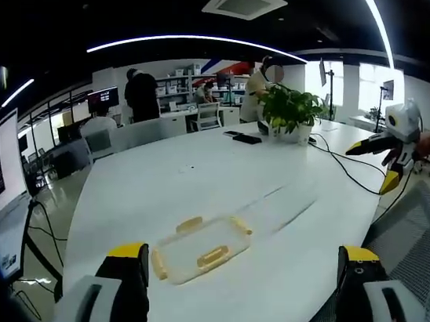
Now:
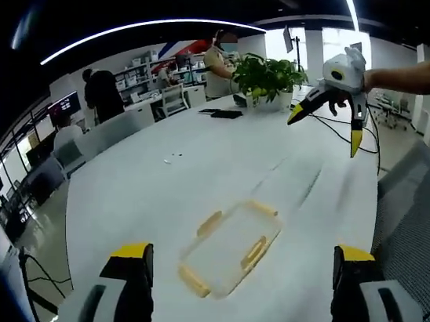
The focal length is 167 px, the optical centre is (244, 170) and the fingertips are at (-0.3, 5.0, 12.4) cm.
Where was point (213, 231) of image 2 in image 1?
[191, 232]
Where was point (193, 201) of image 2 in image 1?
[186, 206]
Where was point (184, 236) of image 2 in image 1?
[168, 231]
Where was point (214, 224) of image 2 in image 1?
[194, 227]
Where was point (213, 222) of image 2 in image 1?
[192, 225]
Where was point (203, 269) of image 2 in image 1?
[171, 258]
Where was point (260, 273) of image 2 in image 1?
[214, 277]
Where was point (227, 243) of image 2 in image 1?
[198, 245]
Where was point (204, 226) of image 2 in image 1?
[183, 226]
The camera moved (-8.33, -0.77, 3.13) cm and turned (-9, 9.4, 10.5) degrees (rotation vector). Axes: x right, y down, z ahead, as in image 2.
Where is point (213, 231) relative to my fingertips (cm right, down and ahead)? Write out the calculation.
In image 1: (191, 232)
Lens distortion: small
Corrected for the turn = (191, 232) rotated by (9, -9.4, -10.5) degrees = (173, 218)
Disparity in x = 173 - 213 = -40 px
Pixels from centre = 173 - 244 = -71 px
Depth = (focal length * move right - pixels from centre * move ahead) / disparity = (167 * (-8.33) - (-71) * 3.13) / (-40) = (-1391.11 - (-222.23)) / (-40) = -1168.88 / (-40) = 29.2 cm
Right of the camera ≈ -5.9 cm
Down from the camera ≈ 11.4 cm
From the fingertips = (right, down, depth) - fingertips = (-5.9, 11.4, 29.2) - (-0.3, 5.0, 12.4) = (-5.6, 6.4, 16.8) cm
Is that point where the fingertips would close? no
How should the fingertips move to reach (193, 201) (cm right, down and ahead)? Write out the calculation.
In image 1: (186, 206)
Lens distortion: small
Corrected for the turn = (186, 206) rotated by (9, -9.4, -10.5) degrees = (161, 194)
Disparity in x = 161 - 193 = -32 px
Pixels from centre = 161 - 244 = -83 px
Depth = (focal length * move right - pixels from centre * move ahead) / disparity = (167 * (-8.33) - (-83) * 3.13) / (-32) = (-1391.11 - (-259.79)) / (-32) = -1131.32 / (-32) = 35.4 cm
Right of the camera ≈ -11.4 cm
Down from the camera ≈ 7.0 cm
From the fingertips = (right, down, depth) - fingertips = (-11.4, 7.0, 35.4) - (-0.3, 5.0, 12.4) = (-11.1, 2.0, 23.0) cm
Is that point where the fingertips would close? no
